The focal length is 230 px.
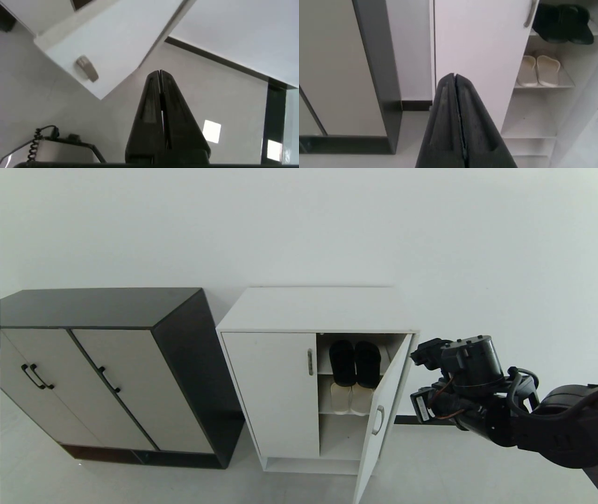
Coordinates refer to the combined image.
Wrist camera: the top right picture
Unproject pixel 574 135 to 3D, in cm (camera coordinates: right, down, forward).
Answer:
(47.8, 19.8, 90.2)

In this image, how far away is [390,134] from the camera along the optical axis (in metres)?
0.98

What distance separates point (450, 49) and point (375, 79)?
0.27 m

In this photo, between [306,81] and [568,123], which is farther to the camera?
[568,123]

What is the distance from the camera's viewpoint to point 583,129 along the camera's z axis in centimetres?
83.4

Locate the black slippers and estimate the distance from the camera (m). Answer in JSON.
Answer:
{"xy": [566, 22], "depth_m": 0.765}

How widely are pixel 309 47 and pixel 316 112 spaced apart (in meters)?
0.31

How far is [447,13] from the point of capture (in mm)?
611

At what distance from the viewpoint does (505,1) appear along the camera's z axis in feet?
1.97

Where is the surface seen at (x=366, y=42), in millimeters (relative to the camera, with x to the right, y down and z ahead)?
(-238, -119, 662)

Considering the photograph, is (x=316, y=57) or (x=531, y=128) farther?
(x=531, y=128)

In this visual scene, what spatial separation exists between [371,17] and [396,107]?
0.52m

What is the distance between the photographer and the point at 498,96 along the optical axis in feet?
2.75

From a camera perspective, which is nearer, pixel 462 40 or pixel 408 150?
pixel 462 40

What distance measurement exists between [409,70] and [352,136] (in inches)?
15.80

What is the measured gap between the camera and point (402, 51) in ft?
3.46

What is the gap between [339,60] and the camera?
69.9 cm

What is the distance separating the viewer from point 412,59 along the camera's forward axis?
42.70 inches
